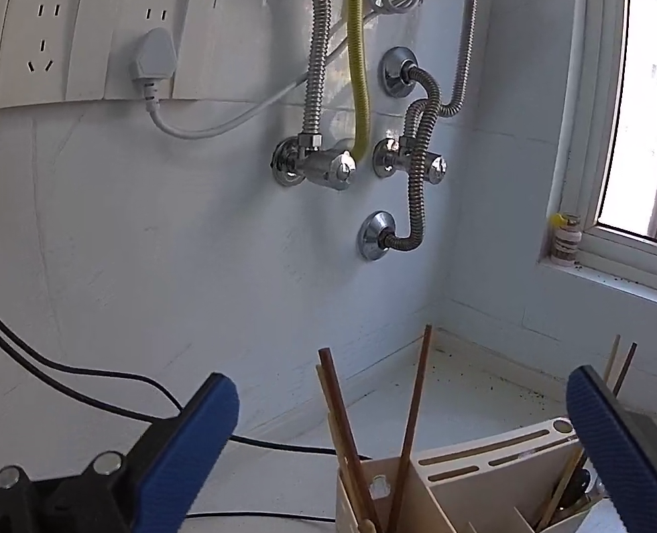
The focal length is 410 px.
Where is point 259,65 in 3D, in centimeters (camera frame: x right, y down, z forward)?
(-6.6, -17.4, 32.7)

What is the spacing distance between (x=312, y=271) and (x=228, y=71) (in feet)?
0.781

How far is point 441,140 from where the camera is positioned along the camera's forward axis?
1.848 feet

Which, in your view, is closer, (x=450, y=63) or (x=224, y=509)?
(x=224, y=509)

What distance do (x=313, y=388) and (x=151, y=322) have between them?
258 millimetres

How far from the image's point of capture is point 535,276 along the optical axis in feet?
1.921

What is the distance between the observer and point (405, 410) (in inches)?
22.46

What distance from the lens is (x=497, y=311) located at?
64.6cm

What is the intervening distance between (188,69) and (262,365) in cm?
31.3

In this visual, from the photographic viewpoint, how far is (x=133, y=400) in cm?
34.3

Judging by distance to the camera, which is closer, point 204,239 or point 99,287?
point 99,287

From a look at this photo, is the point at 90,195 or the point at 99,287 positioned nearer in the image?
the point at 90,195

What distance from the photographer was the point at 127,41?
23.8 centimetres

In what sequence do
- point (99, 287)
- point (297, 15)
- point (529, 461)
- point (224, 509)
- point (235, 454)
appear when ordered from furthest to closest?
point (235, 454), point (224, 509), point (297, 15), point (99, 287), point (529, 461)

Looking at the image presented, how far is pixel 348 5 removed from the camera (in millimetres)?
317

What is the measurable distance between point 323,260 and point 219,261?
0.448 feet

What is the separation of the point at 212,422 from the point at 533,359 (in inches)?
25.26

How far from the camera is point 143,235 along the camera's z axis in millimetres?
311

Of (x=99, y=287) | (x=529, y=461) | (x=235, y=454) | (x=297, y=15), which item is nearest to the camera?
(x=529, y=461)

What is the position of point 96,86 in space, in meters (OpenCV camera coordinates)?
(-0.169, -0.122, 0.236)

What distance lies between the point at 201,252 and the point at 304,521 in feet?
0.970

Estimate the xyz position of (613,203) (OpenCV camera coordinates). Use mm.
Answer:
(463, -106, 554)

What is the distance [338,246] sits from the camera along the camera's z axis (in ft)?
1.578
